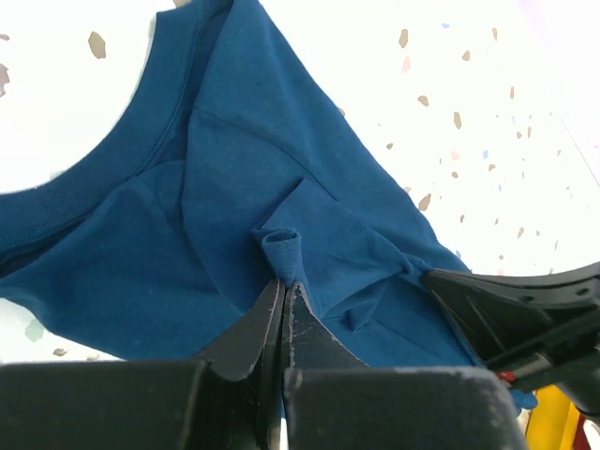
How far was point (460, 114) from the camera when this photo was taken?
1.287ft

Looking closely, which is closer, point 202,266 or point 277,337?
point 277,337

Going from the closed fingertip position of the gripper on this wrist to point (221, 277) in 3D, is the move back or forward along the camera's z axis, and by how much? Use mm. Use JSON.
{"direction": "forward", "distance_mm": 64}

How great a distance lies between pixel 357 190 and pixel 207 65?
14.0cm

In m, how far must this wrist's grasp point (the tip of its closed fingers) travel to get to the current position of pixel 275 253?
0.01

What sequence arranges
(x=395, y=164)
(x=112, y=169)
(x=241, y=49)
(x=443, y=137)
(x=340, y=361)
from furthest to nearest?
1. (x=443, y=137)
2. (x=395, y=164)
3. (x=241, y=49)
4. (x=112, y=169)
5. (x=340, y=361)

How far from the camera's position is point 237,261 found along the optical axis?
0.21 meters

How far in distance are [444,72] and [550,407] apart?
545mm

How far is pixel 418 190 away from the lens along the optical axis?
0.36 meters

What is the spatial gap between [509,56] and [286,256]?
17.74 inches

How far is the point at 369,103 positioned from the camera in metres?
0.31

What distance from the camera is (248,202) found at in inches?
8.97

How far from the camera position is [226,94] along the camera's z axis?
21.9 centimetres

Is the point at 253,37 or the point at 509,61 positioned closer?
the point at 253,37

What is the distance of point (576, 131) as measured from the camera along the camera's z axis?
594 millimetres

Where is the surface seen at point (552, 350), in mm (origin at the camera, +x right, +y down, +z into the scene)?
(163, 80, 238)

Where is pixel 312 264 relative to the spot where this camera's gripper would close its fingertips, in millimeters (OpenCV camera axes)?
(12, -1, 83)

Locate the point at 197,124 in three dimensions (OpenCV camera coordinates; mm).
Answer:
(-64, -61, 216)

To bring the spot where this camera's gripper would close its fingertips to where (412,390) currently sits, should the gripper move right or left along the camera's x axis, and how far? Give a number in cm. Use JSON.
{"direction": "right", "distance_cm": 1.8}

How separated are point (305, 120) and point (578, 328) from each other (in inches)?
8.63

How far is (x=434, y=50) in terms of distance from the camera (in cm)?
35.6

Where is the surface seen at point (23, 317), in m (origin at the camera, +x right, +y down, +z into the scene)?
(-0.142, 0.045, 0.182)

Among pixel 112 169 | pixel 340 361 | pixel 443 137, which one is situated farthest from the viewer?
pixel 443 137

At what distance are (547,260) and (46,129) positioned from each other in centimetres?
65.1

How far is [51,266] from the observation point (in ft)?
0.59

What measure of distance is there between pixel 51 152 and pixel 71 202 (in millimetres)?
27

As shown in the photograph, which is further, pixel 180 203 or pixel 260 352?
pixel 180 203
